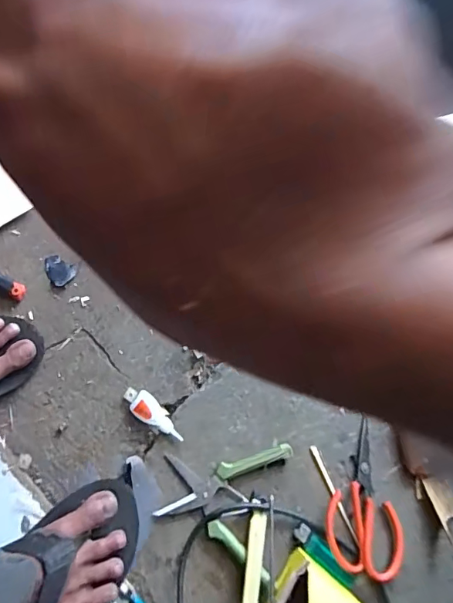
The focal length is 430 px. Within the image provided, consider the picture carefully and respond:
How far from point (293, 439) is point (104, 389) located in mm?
261

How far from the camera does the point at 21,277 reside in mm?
631

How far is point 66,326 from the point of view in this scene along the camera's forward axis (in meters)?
0.632

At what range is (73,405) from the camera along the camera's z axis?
0.617m

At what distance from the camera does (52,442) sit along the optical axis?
1.991 feet

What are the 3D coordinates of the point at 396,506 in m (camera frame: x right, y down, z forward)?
(0.200, 0.232, 0.646)

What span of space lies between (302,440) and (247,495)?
9.9 cm

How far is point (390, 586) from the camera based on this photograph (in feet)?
2.082

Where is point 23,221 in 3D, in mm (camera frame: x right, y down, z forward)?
(-328, -135, 643)

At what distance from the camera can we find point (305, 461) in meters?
0.644

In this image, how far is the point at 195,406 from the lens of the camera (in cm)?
64.2

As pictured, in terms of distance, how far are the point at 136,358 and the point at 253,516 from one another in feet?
0.779

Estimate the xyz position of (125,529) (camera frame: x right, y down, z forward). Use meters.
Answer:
(-0.129, 0.250, 0.578)

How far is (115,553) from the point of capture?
567 millimetres

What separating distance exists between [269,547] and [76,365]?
1.062 feet

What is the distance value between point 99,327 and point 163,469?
7.93 inches

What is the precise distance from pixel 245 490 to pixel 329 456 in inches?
4.74

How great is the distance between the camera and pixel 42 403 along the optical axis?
612 mm
